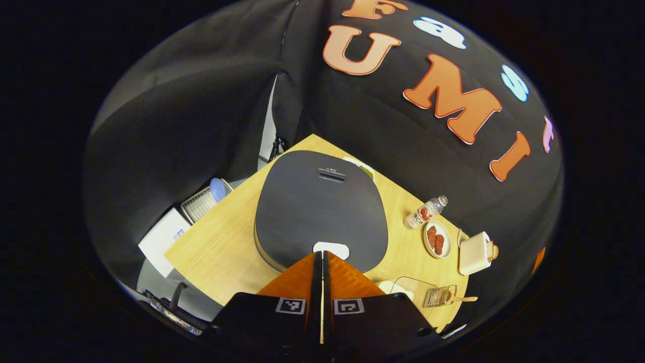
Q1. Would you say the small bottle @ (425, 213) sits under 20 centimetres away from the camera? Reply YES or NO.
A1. NO

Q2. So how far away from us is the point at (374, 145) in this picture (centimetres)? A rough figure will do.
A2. From the lens, the point at (374, 145) is about 74 centimetres away.

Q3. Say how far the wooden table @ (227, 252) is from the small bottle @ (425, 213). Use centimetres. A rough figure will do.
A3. A string stretched from the wooden table @ (227, 252) to the small bottle @ (425, 213) would measure 62 centimetres.

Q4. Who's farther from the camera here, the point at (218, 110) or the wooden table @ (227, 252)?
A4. For the point at (218, 110) versus the wooden table @ (227, 252), the deeper object is the point at (218, 110).

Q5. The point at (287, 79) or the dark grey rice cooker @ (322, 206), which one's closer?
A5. Weighing the dark grey rice cooker @ (322, 206) against the point at (287, 79) for camera distance, the nearer is the dark grey rice cooker @ (322, 206).

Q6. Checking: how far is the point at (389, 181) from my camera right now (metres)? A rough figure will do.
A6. Along the camera's viewing axis, the point at (389, 181) is 0.73 metres out.

